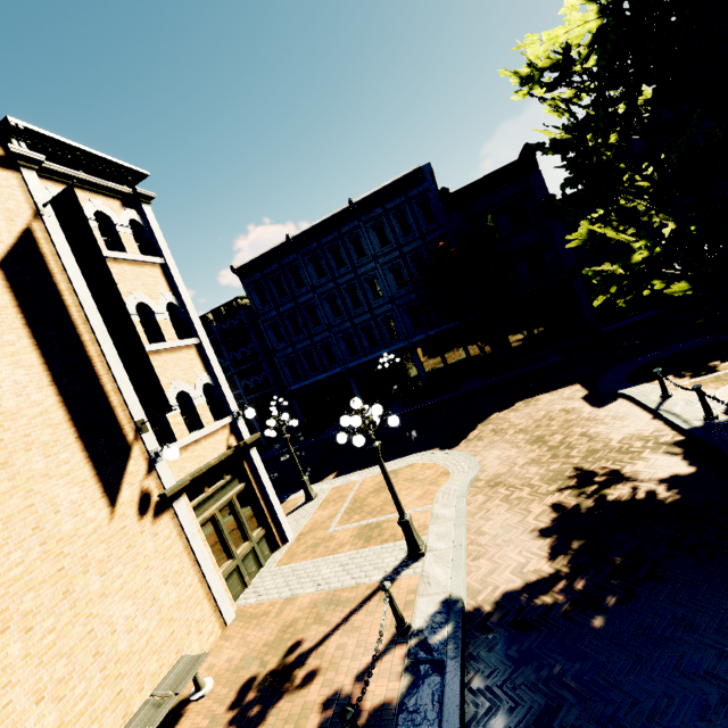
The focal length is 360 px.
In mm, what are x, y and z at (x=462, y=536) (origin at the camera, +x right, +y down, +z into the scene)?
(2148, 3762, 7945)

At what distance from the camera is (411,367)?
25.2 meters

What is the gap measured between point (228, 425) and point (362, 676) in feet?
23.3

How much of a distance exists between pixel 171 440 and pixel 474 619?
7596 millimetres

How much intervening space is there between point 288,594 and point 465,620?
438cm

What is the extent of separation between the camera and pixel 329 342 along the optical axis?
86.9 ft

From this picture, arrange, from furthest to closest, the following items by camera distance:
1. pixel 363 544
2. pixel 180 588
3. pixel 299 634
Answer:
pixel 363 544 > pixel 180 588 > pixel 299 634

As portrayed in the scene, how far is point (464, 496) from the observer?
9.55 m

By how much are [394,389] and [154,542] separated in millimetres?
20954

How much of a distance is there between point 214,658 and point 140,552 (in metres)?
2.66

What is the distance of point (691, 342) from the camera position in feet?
45.3

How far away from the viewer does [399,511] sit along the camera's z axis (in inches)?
311

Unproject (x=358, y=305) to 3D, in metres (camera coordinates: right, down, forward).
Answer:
(-0.36, -4.11, 25.53)

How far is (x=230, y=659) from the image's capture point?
7.19 m

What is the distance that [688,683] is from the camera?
4051mm

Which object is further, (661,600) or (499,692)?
(661,600)

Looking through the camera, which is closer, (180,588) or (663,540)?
(663,540)

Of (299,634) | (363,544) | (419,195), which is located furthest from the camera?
(419,195)

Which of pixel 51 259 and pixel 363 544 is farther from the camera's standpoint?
pixel 363 544

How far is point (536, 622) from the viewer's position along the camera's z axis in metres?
5.47

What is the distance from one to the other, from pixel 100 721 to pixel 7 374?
5.83 m

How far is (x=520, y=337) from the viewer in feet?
74.1

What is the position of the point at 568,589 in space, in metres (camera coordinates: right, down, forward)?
(3.25, 3.60, 5.80)
